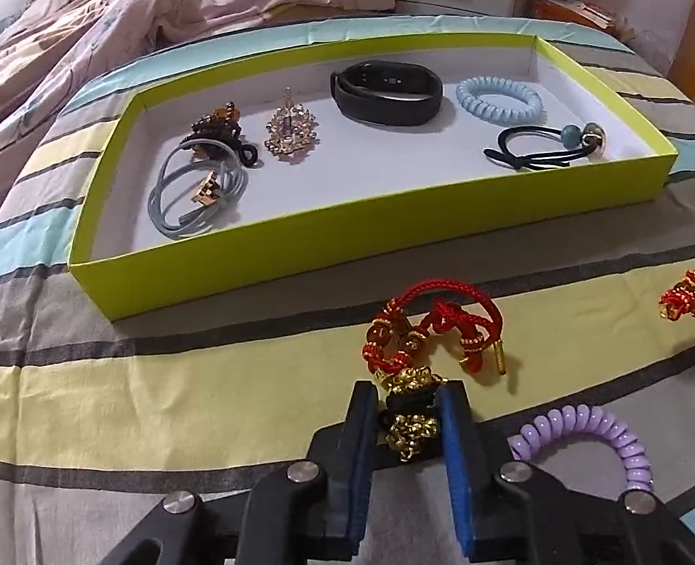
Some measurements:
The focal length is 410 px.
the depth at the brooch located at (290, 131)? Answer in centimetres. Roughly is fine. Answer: The depth is 21 centimetres.
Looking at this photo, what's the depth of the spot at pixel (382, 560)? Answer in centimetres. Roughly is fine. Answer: The spot at pixel (382, 560) sits about 10 centimetres away.
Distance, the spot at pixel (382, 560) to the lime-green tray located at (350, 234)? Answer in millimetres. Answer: Roughly 108 millimetres.
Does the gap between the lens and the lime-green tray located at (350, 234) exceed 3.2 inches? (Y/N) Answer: Y
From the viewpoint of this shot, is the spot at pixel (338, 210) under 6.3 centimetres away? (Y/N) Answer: N
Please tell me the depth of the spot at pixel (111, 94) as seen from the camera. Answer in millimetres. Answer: It's 292 millimetres away.
